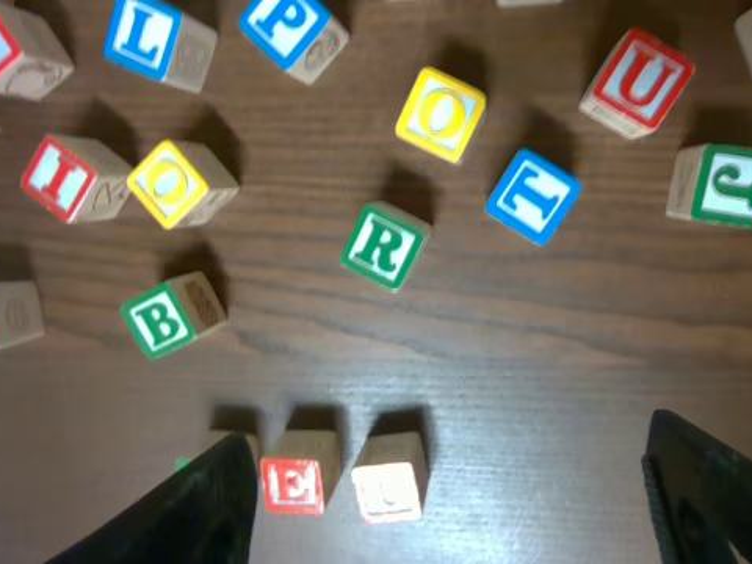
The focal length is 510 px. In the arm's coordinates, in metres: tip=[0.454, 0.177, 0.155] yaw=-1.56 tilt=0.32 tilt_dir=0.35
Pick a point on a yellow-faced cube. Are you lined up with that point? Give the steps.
Yellow-faced cube: at (180, 180)
Spot straight below the gripper: (471, 308)
Gap right in the image ≈ -0.129 m
Gap up in the image ≈ 0.060 m
Image right, in the arm's axes = (cos(yaw), sin(yaw)) = (cos(-1.56), sin(-1.56)) = (0.011, -1.000)
Image up, in the arm's axes = (-sin(yaw), cos(yaw)) = (1.000, 0.011)
Move = gap right · image right + gap up · image up = -0.129 · (0.011, -1.000) + 0.060 · (1.000, 0.011) = (0.059, 0.130) m
Target = tip + move = (0.454, 0.177) + (0.059, 0.130) = (0.513, 0.307) m
Length of the move = √(0.059² + 0.130²) = 0.143 m
Lined up (within 0.02 m)? 0.143 ≥ 0.02, so no
